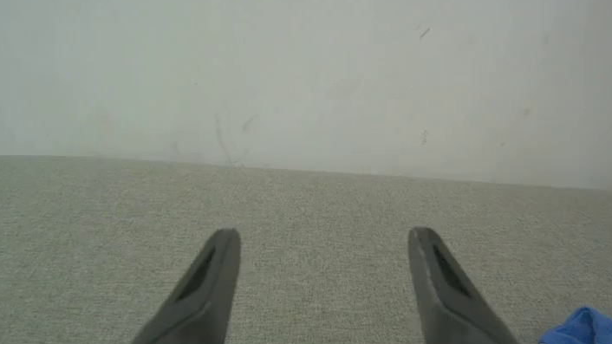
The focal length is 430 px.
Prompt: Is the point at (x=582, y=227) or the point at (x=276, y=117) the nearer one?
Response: The point at (x=582, y=227)

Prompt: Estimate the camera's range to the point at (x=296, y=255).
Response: ~11.7 inches

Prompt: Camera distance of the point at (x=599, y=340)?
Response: ~8.0 inches

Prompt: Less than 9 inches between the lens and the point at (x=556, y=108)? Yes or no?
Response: No

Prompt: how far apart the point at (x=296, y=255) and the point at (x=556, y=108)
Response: ~17.1 inches

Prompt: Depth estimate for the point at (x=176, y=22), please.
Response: ~19.9 inches

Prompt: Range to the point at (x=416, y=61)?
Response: ~20.3 inches

